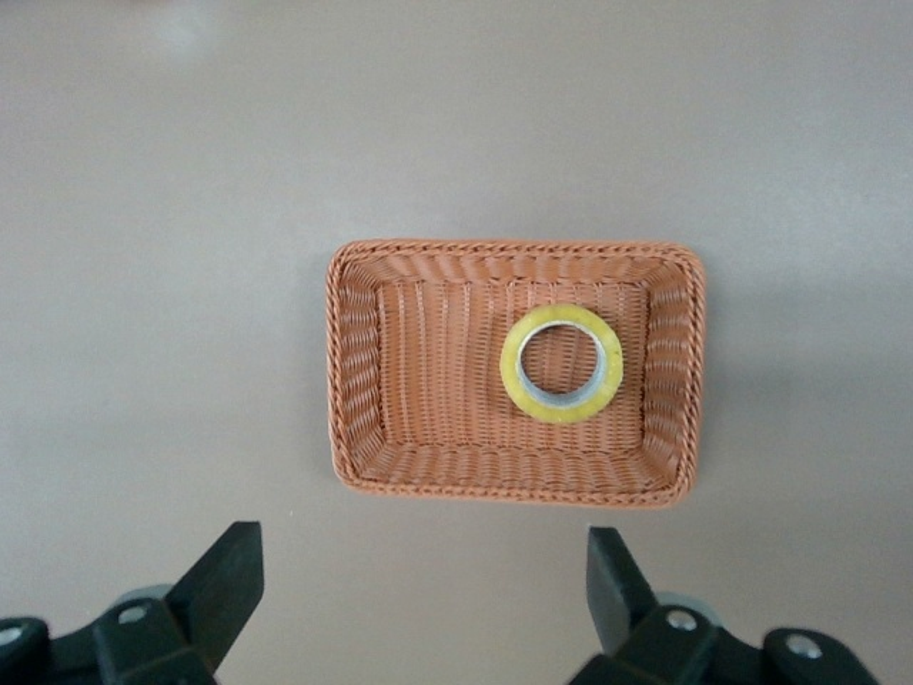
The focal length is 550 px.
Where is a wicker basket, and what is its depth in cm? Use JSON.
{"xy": [425, 424], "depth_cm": 58.6}
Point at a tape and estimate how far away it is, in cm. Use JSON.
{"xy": [552, 407], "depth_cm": 52.1}
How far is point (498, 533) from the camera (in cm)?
58.9
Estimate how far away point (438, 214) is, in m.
0.56
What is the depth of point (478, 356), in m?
0.57
